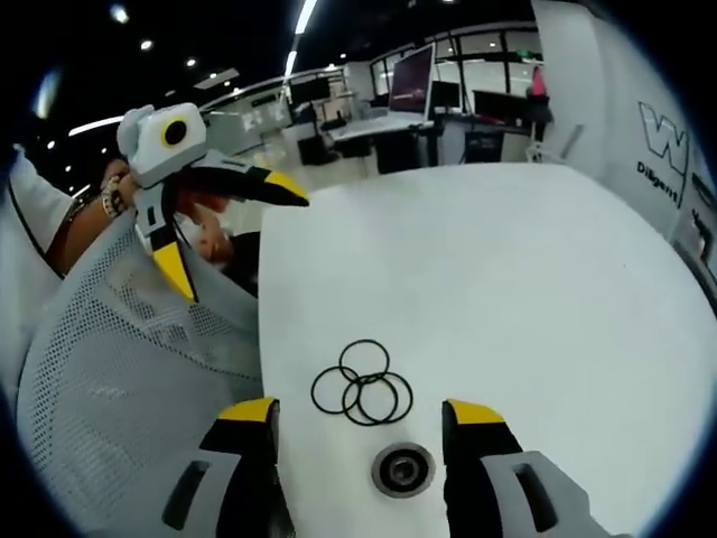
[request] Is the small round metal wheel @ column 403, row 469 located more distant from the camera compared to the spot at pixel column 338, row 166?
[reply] no
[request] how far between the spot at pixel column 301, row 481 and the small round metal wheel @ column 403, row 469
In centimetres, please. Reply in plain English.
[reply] Estimated: 7.8 centimetres.
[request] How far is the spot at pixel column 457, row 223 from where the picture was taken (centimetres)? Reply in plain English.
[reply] It's about 33.8 centimetres away.
